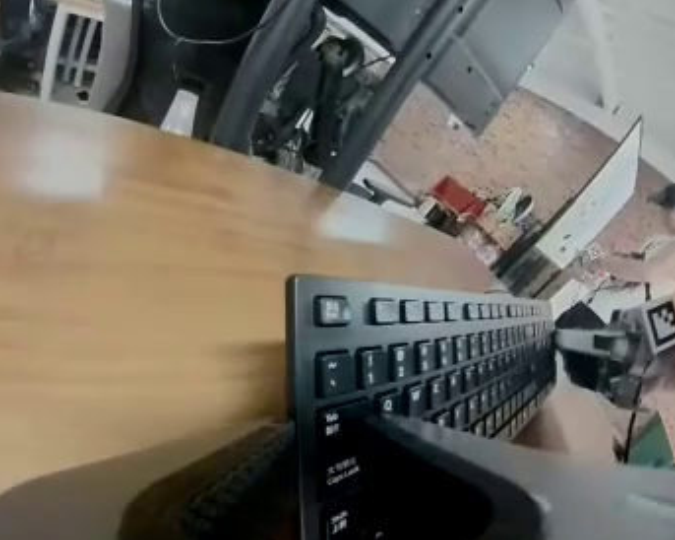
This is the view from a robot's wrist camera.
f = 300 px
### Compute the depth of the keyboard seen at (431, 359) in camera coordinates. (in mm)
About 124 millimetres.

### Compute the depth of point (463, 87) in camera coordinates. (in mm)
About 584 millimetres.

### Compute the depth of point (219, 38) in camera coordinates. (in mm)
About 687 millimetres.

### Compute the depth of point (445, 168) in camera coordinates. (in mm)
About 4297 millimetres.

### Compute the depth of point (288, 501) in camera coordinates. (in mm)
About 84 millimetres.

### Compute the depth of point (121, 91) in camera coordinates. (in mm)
About 705 millimetres.

